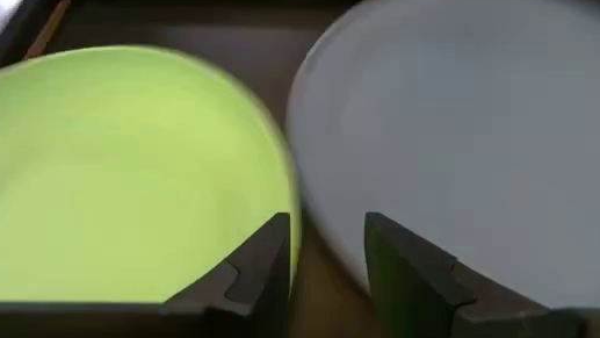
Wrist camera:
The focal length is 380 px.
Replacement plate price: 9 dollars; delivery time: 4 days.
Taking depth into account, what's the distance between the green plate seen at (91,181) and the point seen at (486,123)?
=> 0.240m.
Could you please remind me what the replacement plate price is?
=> It is 9 dollars.
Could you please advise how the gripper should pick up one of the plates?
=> Grip it gently by the rim.
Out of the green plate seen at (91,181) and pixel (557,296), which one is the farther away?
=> The green plate seen at (91,181).
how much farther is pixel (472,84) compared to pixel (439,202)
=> 0.040m.
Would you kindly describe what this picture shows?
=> Two round plates, one yellow-green and one grey, lie side by side on a dark brown surface, with two dark gripper fingers in front of them.
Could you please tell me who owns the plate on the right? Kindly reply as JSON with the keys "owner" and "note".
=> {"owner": null, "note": "I'm afraid the photo can't show who owns it."}
